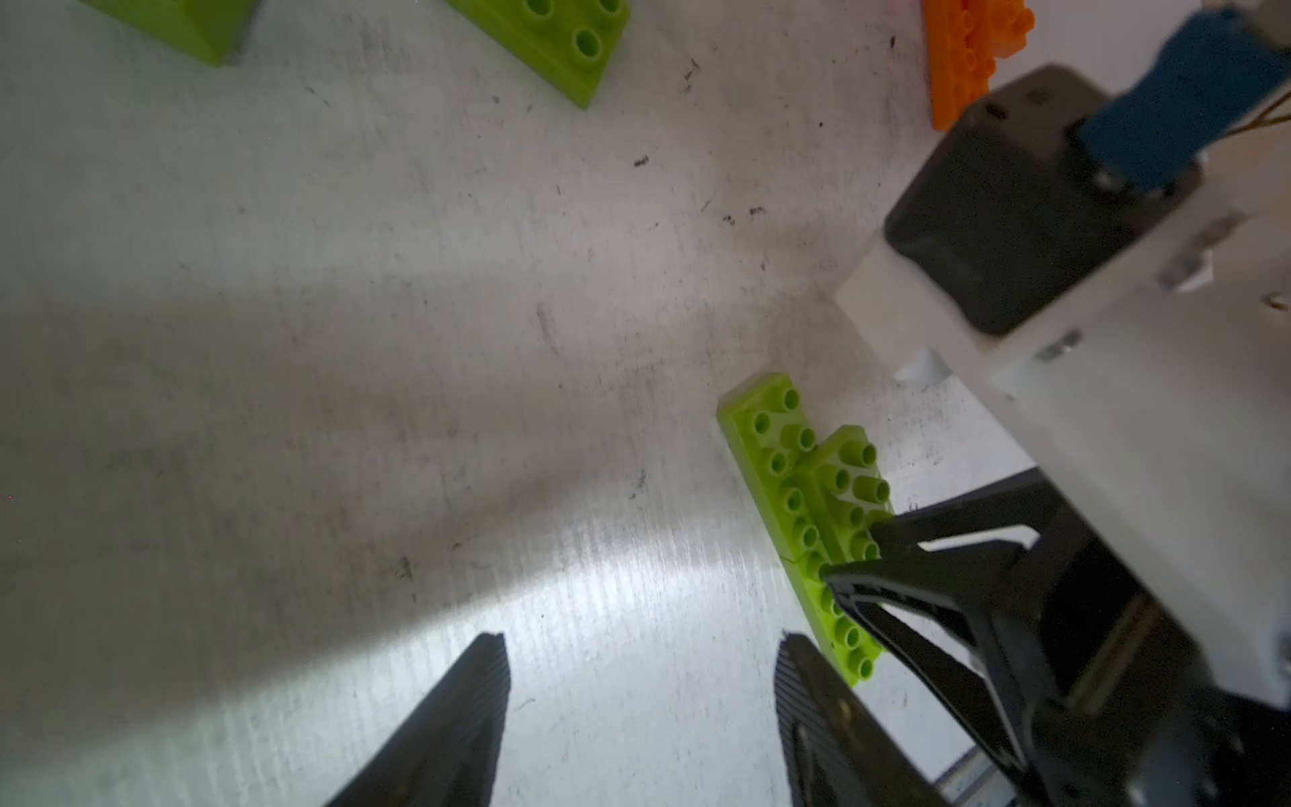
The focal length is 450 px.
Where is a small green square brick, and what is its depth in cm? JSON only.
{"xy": [562, 35], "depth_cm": 13.2}
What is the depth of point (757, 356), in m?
0.177
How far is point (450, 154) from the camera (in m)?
0.129
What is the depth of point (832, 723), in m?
0.069
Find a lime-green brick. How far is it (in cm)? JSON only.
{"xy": [817, 519], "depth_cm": 17.3}
